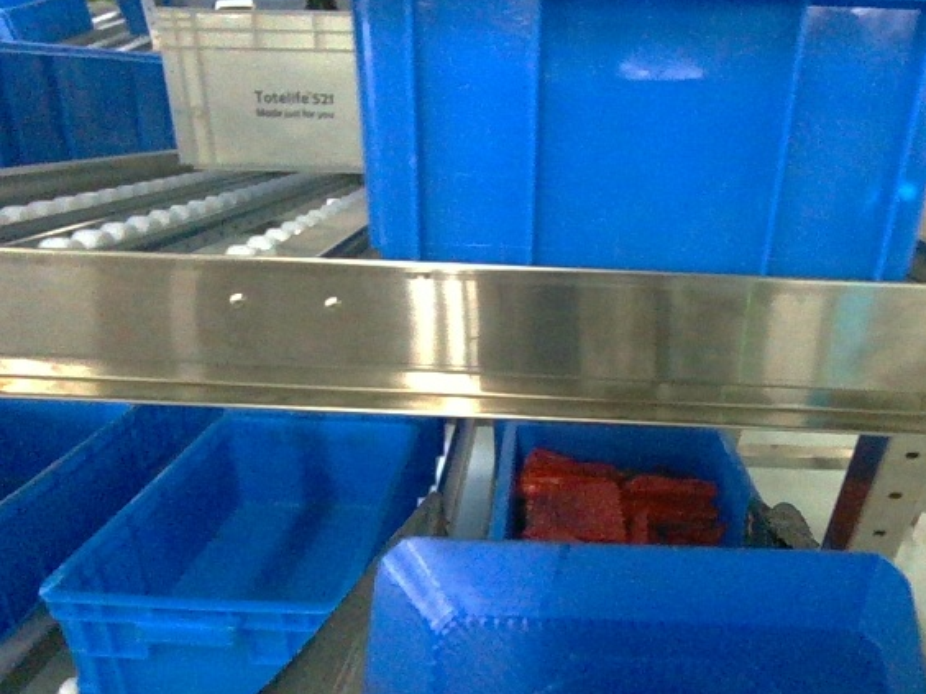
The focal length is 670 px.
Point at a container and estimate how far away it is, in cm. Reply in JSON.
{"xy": [74, 104], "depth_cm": 98.3}
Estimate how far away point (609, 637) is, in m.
0.068
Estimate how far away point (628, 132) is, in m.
0.355
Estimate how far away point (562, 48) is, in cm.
34.0
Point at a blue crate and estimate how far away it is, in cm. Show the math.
Position in the image: (513, 647)
Opposite edges: (370, 645), (918, 645)
Apparent size = 918 − 370 = 548 px
Physical size ≈ 5.7 cm
Distance from the camera = focal length × physical size / apparent size = 670 × 5.7 / 548 = 7.0 cm
